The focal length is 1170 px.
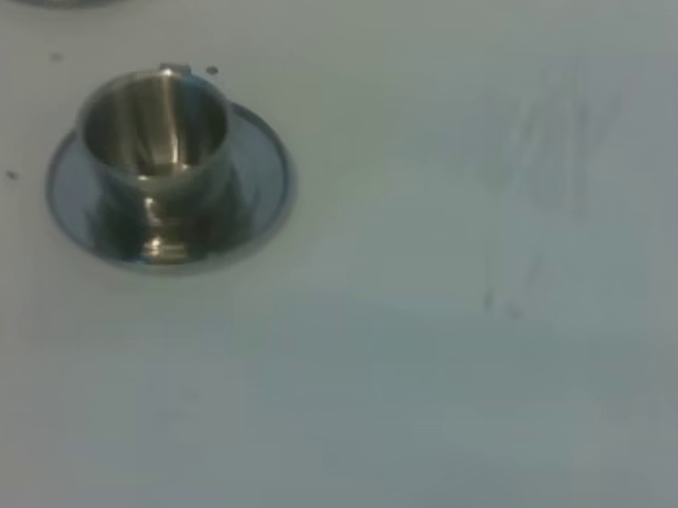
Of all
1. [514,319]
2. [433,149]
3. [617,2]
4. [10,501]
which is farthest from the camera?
[617,2]

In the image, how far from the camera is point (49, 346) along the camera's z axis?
442 millimetres

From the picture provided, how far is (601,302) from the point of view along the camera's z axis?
0.458 metres

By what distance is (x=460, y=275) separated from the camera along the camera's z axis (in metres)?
0.466

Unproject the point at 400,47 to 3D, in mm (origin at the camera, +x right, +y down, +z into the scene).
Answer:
(29, -96, 552)

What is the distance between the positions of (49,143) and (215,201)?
0.084 meters

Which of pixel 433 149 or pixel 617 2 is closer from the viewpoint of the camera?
pixel 433 149

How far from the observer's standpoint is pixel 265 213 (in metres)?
0.480

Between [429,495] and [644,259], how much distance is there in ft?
0.462

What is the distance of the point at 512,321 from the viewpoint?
452 mm

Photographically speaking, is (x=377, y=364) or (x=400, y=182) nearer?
(x=377, y=364)

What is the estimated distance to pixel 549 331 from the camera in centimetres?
44.8

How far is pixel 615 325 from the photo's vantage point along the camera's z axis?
0.451 metres

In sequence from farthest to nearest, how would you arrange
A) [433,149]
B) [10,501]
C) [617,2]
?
[617,2], [433,149], [10,501]

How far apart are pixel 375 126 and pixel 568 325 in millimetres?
130

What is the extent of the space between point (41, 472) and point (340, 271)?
0.447 ft

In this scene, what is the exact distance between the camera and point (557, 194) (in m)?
0.495

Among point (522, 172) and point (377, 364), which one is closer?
point (377, 364)

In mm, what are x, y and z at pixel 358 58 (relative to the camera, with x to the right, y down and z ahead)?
(9, -90, 546)

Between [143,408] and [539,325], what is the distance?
0.499 ft

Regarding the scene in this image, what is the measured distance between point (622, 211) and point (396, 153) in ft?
0.325

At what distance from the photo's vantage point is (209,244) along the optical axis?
46.8 cm

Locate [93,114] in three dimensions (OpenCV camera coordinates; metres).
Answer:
(-0.094, -0.053, 0.461)
